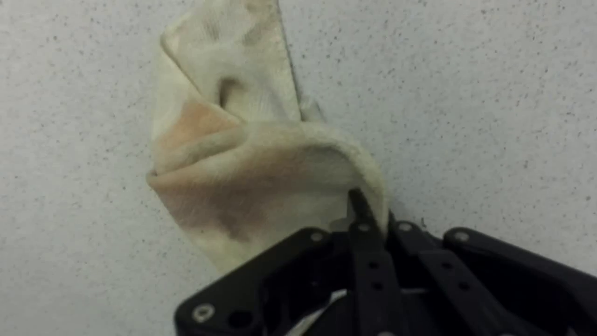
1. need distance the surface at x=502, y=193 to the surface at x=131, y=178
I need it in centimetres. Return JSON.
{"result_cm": 25.7}
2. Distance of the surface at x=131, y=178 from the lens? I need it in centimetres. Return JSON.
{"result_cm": 24.8}
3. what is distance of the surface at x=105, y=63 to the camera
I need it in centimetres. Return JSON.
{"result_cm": 21.9}
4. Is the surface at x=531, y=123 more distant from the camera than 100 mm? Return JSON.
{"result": true}
